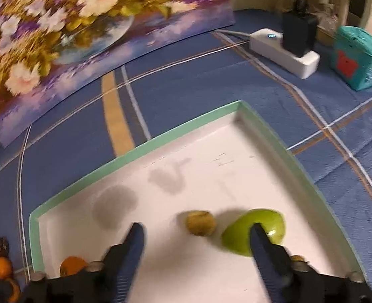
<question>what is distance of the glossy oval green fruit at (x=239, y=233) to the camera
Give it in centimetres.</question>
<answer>14.3 centimetres</answer>
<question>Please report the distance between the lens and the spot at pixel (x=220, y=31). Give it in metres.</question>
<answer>0.369 metres</answer>
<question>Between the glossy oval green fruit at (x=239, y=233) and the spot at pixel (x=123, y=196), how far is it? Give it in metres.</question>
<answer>0.132 metres</answer>
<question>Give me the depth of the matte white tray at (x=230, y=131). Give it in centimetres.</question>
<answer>23.1 centimetres</answer>
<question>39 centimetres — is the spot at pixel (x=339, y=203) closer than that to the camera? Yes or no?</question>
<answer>Yes</answer>
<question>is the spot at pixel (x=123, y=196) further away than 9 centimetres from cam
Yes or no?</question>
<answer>Yes</answer>
